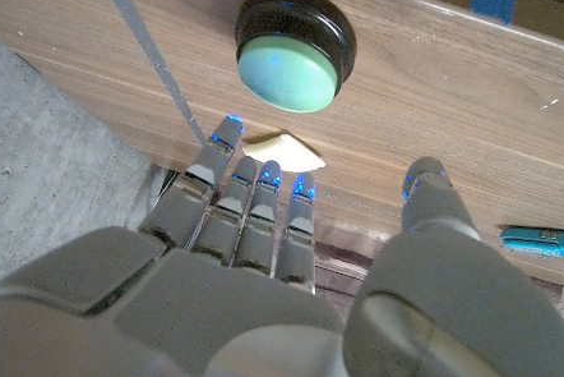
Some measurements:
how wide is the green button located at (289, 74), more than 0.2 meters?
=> nope
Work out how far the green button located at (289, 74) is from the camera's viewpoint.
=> 0.19 meters
